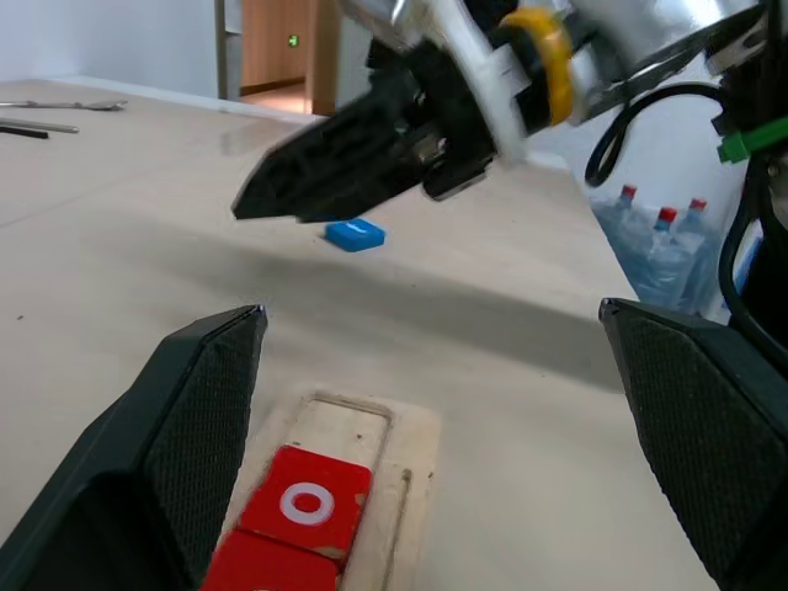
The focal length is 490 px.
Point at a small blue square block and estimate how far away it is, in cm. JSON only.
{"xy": [357, 234], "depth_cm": 32.2}
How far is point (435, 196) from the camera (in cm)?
21.0
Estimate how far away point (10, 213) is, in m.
0.306
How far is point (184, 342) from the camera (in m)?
0.076
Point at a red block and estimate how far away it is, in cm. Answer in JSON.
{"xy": [308, 505], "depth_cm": 13.9}
